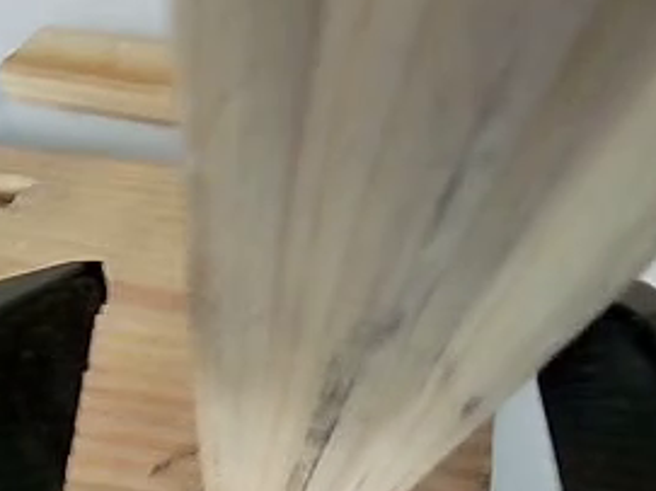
Operator: I need to know which is nearer the camera, pixel <410, 342> or pixel <93, 78>.
A) pixel <410, 342>
B) pixel <93, 78>
Robot: A
Operator: How far is pixel <378, 18> from me, looking through this camera?
A) 3 centimeters
B) 5 centimeters
C) 24 centimeters
D) 11 centimeters
Robot: B
Operator: What depth does the camera see pixel <8, 395> at?
A) 7 centimeters
B) 13 centimeters
Robot: A
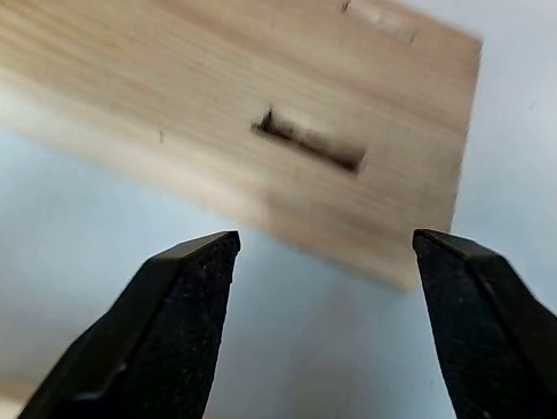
Operator: I need to know which is nearer the camera, pixel <325, 261> or pixel <423, 275>.
A) pixel <423, 275>
B) pixel <325, 261>
Robot: A
Operator: How far is the seat board at pixel <204, 57> from me, looking through this camera?
A) 14 centimeters
B) 25 centimeters
Robot: A
Operator: What depth does the camera see pixel <241, 135> at?
A) 18 centimeters
B) 12 centimeters
Robot: B
